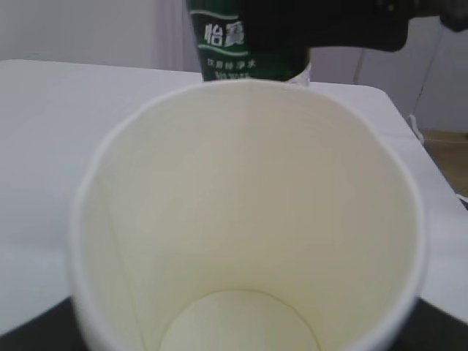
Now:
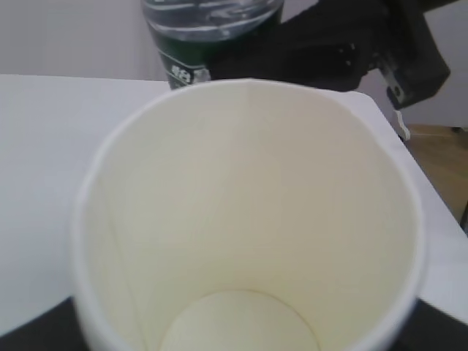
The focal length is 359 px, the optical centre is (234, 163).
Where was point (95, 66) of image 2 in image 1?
[116, 59]
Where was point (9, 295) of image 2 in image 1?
[46, 246]
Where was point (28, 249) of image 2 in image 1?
[61, 210]
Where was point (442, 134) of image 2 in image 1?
[456, 140]
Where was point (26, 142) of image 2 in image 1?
[57, 120]
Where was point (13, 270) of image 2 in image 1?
[49, 226]
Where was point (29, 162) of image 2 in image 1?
[60, 137]
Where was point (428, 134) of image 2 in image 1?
[443, 141]
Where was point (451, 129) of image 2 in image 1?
[465, 136]
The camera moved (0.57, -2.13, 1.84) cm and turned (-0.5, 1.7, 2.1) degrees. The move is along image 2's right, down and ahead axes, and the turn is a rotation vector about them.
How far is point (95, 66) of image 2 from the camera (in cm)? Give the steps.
Same point in image 1: (116, 59)
Lens distortion: small
With the camera's turn undone = (116, 59) rotated by (0.5, -1.7, -2.1) degrees = (100, 59)
Parallax in y = 59 − 66 = -7 px, too small to triangulate
Depth ≈ 92.1 cm
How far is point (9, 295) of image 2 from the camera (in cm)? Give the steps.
Same point in image 1: (46, 246)
Lens distortion: small
With the camera's turn undone = (46, 246) rotated by (0.5, -1.7, -2.1) degrees = (36, 251)
Parallax in y = 251 − 295 = -44 px
Pixels from centre = 251 − 163 = 88 px
Depth = (focal length × move down − pixels from centre × move ahead) / parallax = (359 × (-2.13) − 88 × 1.84) / (-44) = (-764.67 − 161.92) / (-44) = -926.59 / (-44) = 21.1 cm
